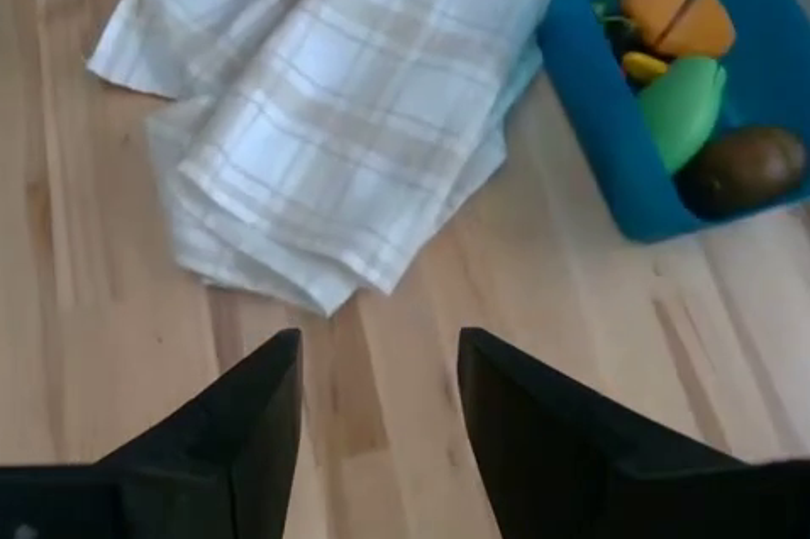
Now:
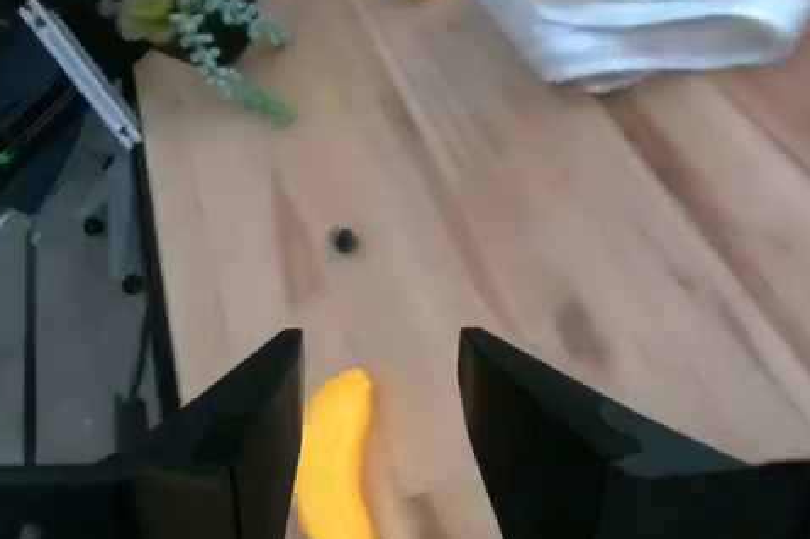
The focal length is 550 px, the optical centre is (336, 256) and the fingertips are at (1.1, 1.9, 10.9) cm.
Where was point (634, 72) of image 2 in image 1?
[235, 286]
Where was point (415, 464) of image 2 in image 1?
out of view
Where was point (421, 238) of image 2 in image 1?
[13, 354]
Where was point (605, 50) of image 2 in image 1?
[222, 258]
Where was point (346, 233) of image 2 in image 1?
out of view
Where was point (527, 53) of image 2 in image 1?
[168, 226]
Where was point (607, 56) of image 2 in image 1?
[221, 264]
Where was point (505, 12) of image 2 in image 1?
[162, 180]
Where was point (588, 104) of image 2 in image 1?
[199, 288]
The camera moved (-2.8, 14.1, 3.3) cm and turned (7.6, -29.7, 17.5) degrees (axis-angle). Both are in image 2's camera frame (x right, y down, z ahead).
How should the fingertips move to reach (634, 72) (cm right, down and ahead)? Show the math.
In image 1: (235, 286)
Lens distortion: small
Corrected for the turn = (235, 286) rotated by (-7.6, 29.7, -17.5) degrees = (552, 349)
Disparity in y = 349 − 72 = 277 px
Pixels from centre = 349 − 256 = 93 px
Depth = (focal length × move down − pixels from centre × move ahead) ÷ disparity = (550 × 14.1 − 93 × 3.3) ÷ 277 = (7755 − 306.9) ÷ 277 = 7448.1 ÷ 277 = 26.9 cm
Right of the camera ≈ 14.7 cm
Down from the camera ≈ -9.1 cm
From the fingertips = (right, down, depth) − fingertips = (14.7, -9.1, 26.9) − (1.1, 1.9, 10.9) = (13.6, -11.0, 16.0) cm
Between the fingers? no
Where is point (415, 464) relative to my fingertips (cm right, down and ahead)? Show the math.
In image 1: out of view, so can't triangulate
Depth ≈ 27.7 cm
Right of the camera = (x − centre x) × depth ÷ focal length = (415 − 336) × 27.7 ÷ 550 = 4.0 cm
Down from the camera = (y − centre y) × depth ÷ focal length = (464 − 256) × 27.7 ÷ 550 = 10.5 cm
From the fingertips = (right, down, depth) − fingertips = (4.0, 10.5, 27.7) − (1.1, 1.9, 10.9) = (2.9, 8.6, 16.8) cm
Between the fingers? no
